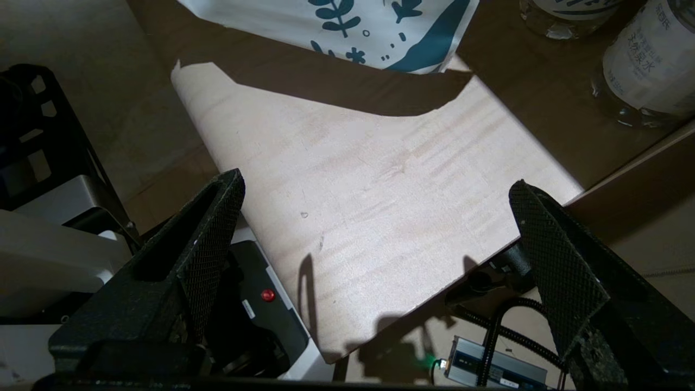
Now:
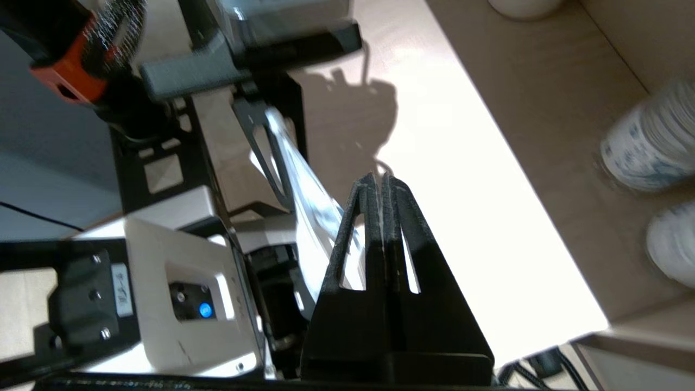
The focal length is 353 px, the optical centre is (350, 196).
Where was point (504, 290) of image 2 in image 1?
[449, 181]
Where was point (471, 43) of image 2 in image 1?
out of view
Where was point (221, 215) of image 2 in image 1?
[107, 207]
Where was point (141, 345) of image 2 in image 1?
out of view
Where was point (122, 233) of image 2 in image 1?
out of view
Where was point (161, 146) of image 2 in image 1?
[19, 141]
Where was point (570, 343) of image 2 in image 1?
hidden
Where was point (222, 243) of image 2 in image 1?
[111, 238]
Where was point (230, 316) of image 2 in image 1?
hidden
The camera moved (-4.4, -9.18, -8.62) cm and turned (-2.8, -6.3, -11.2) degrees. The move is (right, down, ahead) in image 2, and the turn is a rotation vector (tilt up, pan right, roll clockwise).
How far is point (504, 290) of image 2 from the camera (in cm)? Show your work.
Same point in image 1: (449, 181)
Lens distortion: small
Without the rotation = (449, 181) rotated by (2.8, 6.3, 11.2) degrees = (495, 187)
Shift in y = 187 - 290 = -103 px
Pixels from centre = 187 - 196 = -9 px
Depth = (focal length · move down - pixels from centre · move ahead) / shift = (353 · (-9.18) - (-9) · (-8.62)) / (-103) = (-3240.54 - 77.58) / (-103) = -3318.12 / (-103) = 32.2 cm
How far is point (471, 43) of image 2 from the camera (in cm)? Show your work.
Same point in image 1: out of view, so can't triangulate
Estimated depth ≈ 39.7 cm
